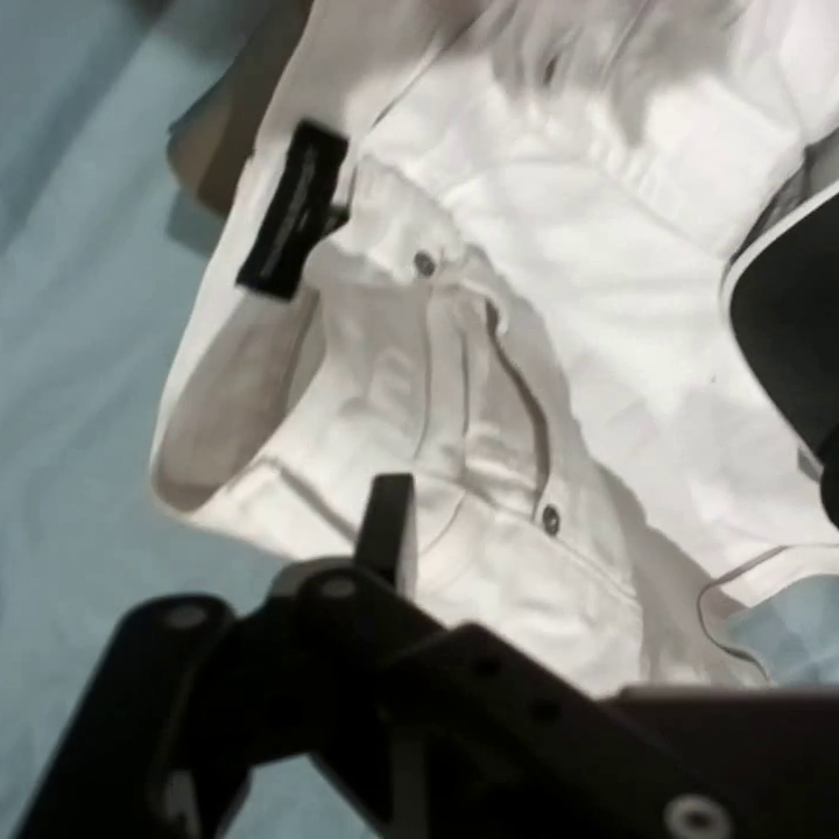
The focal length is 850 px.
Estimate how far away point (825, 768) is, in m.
0.09
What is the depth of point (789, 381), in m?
0.36
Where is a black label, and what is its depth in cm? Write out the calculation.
Pixel: (303, 217)
Endpoints: (271, 295), (336, 135)
Apparent span = √((336 - 271)² + (295 - 135)²) = 173 px
True span ≈ 5.4 cm
Distance = focal length × true span / apparent span = 850 × 5.4 / 173 = 26.5 cm
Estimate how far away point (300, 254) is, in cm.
26.8
